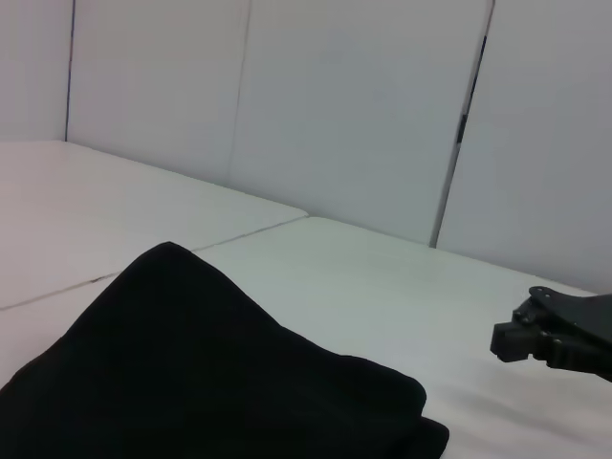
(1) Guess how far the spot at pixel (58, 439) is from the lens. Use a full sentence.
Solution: The range from the camera to the spot at pixel (58, 439) is 30.2 cm.
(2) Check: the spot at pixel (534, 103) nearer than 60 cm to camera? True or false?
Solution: false
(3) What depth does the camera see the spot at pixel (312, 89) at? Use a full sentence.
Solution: The spot at pixel (312, 89) appears at a camera distance of 91.5 cm.
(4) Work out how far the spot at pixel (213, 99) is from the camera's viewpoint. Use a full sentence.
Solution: Along the camera's viewing axis, the spot at pixel (213, 99) is 99.8 cm out.
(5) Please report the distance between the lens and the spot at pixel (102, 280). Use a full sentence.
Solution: Along the camera's viewing axis, the spot at pixel (102, 280) is 54.4 cm out.
